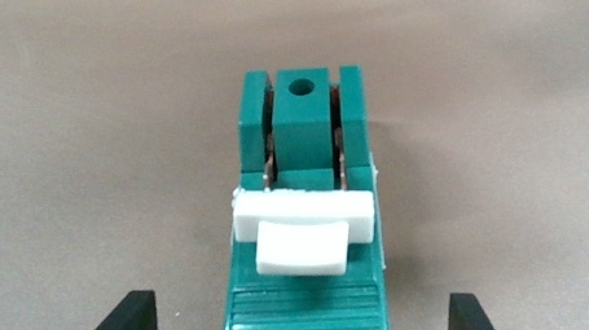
Question: Camera-to-white toggle range?
a: 59 millimetres
b: 89 millimetres
c: 134 millimetres
d: 202 millimetres
Answer: c

Question: Would you mind estimating how wide the white toggle is (millimetres)?
Answer: 14 millimetres

